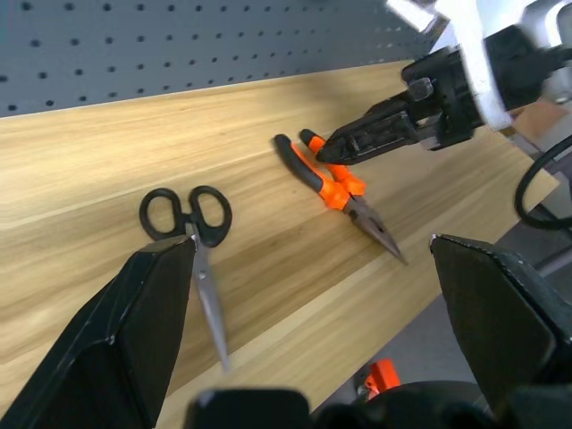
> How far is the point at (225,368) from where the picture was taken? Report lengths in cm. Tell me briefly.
Close to 22 cm.
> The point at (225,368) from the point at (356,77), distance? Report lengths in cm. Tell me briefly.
roughly 39 cm
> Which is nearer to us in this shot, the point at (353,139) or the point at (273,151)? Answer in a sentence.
The point at (353,139) is in front.
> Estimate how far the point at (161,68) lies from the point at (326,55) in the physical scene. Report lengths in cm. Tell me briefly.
Somewhere around 21 cm.
